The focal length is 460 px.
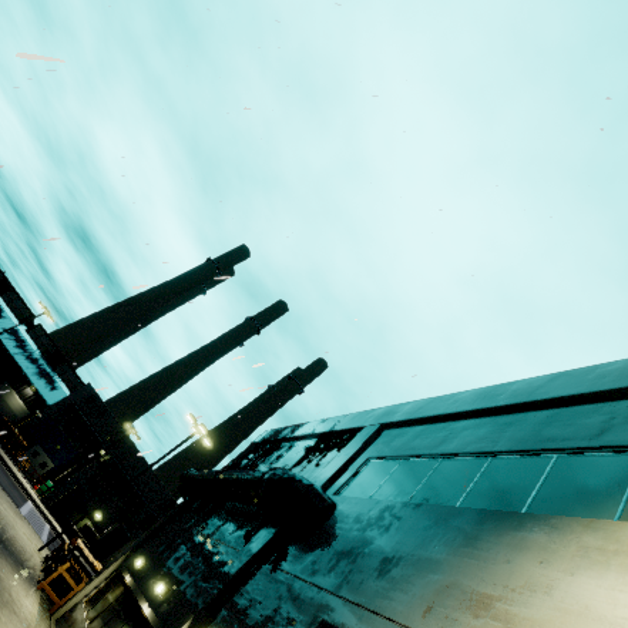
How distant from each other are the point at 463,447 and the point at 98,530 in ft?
157

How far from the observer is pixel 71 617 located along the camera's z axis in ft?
56.1

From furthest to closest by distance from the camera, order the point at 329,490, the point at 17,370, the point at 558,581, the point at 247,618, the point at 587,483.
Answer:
the point at 17,370 → the point at 329,490 → the point at 247,618 → the point at 587,483 → the point at 558,581

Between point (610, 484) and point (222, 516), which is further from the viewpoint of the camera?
point (222, 516)

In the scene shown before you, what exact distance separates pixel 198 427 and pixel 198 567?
16623 mm

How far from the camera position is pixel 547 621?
16.3ft

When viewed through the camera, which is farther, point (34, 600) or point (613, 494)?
point (34, 600)

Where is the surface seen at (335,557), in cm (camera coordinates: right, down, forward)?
(49, 489, 916)

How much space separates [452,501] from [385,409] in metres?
6.38

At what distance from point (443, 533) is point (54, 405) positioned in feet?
188

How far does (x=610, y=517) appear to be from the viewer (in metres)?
5.79

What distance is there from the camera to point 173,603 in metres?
12.4

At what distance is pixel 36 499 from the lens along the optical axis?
4350 centimetres

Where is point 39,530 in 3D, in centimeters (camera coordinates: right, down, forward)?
(-1879, 1501, 3348)

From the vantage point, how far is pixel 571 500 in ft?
21.4

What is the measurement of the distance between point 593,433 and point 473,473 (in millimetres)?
2448

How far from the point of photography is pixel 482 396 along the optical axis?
1088 centimetres

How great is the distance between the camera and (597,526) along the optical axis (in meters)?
5.65

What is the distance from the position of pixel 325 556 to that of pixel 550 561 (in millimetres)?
5054

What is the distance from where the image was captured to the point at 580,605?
4873 mm

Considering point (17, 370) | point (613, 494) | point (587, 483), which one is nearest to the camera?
point (613, 494)

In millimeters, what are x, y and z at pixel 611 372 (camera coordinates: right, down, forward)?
(5639, 1101, 8123)

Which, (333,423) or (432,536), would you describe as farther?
(333,423)
